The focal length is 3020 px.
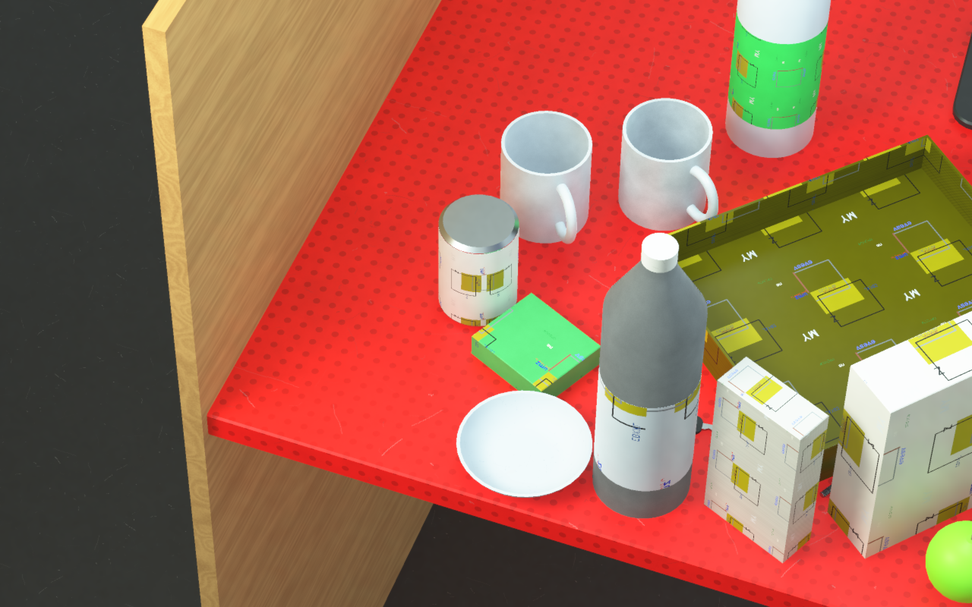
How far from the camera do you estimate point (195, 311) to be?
2638 millimetres

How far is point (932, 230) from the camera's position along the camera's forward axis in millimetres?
2907

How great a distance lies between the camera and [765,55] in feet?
9.424

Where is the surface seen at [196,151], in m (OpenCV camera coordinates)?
(-0.242, -0.127, 2.524)

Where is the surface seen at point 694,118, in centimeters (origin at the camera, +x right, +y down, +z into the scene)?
(20.0, -17.7, 289.3)

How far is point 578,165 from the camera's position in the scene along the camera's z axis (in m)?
2.833

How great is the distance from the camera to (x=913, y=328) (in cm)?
282.4

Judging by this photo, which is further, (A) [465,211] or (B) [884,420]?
(A) [465,211]

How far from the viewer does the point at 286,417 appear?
2749mm

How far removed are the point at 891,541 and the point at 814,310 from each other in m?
0.278

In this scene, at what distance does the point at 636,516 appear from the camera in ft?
8.778

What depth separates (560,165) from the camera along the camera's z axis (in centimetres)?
292.8

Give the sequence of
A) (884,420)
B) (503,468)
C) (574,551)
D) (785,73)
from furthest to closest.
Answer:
(574,551) → (785,73) → (503,468) → (884,420)

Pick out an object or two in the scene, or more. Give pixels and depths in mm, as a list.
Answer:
- mug (666, 165): 2839 mm
- tray (834, 272): 2870 mm

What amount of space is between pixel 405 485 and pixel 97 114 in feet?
5.151

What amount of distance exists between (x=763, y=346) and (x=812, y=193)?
0.183m

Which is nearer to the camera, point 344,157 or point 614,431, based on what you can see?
point 614,431

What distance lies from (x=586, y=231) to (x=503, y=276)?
158 millimetres
